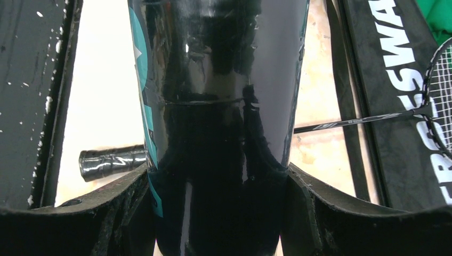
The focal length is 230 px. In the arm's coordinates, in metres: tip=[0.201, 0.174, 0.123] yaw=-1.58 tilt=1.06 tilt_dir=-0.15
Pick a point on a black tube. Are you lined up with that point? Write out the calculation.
Black tube: pixel (109, 162)
Where the gripper would land if it went straight down: (220, 161)
Error right in the image ≈ -0.087 m
Error up in the image ≈ 0.000 m
Image right, in the arm's axes = (cos(yaw), sin(yaw)) = (cos(-1.58), sin(-1.58)) = (-0.009, -1.000)
Image up, in the arm's axes = (-sin(yaw), cos(yaw)) = (1.000, -0.009)
Move = error right × image right + error up × image up = -0.087 × (-0.009, -1.000) + 0.000 × (1.000, -0.009) = (0.001, 0.087) m
Target = tip + move = (0.201, 0.174) + (0.001, 0.087) = (0.202, 0.261) m
Length of the move = √(0.001² + 0.087²) = 0.087 m
Lined up (within 0.02 m)? 0.087 ≥ 0.02, so no
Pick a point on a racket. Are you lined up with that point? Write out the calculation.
Racket: pixel (437, 85)
Where the gripper would land if it went straight down: (220, 161)
Error right in the image ≈ 0.340 m
Error up in the image ≈ 0.115 m
Image right, in the arm's axes = (cos(yaw), sin(yaw)) = (cos(-1.58), sin(-1.58)) = (-0.009, -1.000)
Image up, in the arm's axes = (-sin(yaw), cos(yaw)) = (1.000, -0.009)
Move = error right × image right + error up × image up = 0.340 × (-0.009, -1.000) + 0.115 × (1.000, -0.009) = (0.112, -0.341) m
Target = tip + move = (0.201, 0.174) + (0.112, -0.341) = (0.313, -0.167) m
Length of the move = √(0.112² + (-0.341)²) = 0.359 m
Lined up (within 0.02 m)? 0.359 ≥ 0.02, so no
